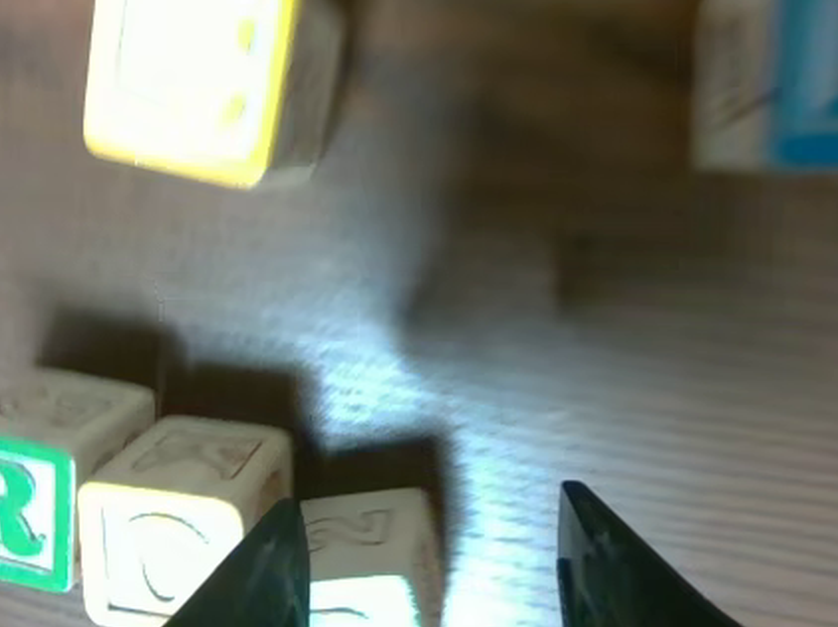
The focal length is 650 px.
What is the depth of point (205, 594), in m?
0.067
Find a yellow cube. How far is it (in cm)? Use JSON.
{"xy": [215, 38], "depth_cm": 9.2}
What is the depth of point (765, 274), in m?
0.119
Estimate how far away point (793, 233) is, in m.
0.117
